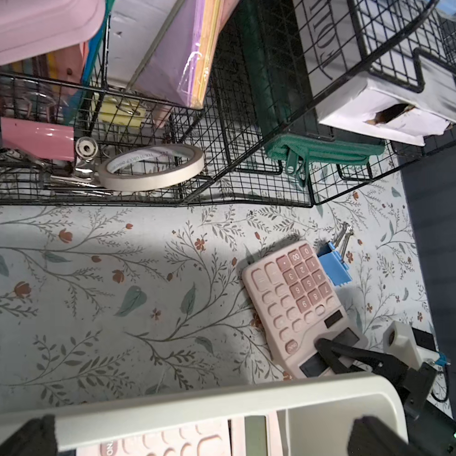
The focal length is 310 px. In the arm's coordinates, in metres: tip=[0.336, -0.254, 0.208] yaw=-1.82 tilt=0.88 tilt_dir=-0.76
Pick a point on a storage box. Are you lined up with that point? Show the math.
Storage box: pixel (187, 402)
Going straight down, the gripper lands at: (141, 408)
Offset right in the image ≈ 0.023 m
Offset up in the image ≈ 0.001 m
Image right, in the arm's axes = (cos(yaw), sin(yaw)) = (cos(-1.82), sin(-1.82)) = (-0.247, -0.969)
Image up, in the arm's axes = (-sin(yaw), cos(yaw)) = (0.969, -0.247)
Move = offset right * image right + offset up * image up = 0.023 * (-0.247, -0.969) + 0.001 * (0.969, -0.247) = (-0.005, -0.023) m
Target = tip + move = (0.336, -0.254) + (-0.005, -0.023) = (0.331, -0.277) m
Length of the move = sqrt((-0.005)^2 + (-0.023)^2) = 0.024 m
Lined up (within 0.02 m)? 0.024 >= 0.02, so no
